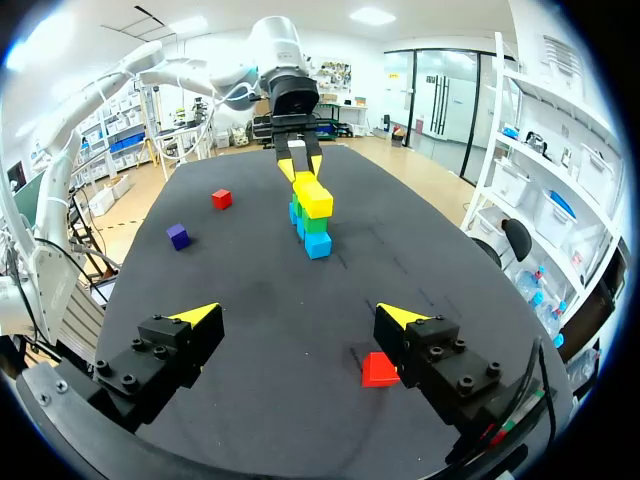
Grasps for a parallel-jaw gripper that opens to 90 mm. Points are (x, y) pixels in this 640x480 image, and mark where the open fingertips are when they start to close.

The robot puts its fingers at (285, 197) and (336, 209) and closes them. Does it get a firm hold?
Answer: Yes

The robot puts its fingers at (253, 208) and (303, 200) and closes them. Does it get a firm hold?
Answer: No

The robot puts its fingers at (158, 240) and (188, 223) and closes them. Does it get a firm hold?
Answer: No

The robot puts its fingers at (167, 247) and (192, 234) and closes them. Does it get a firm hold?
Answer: Yes

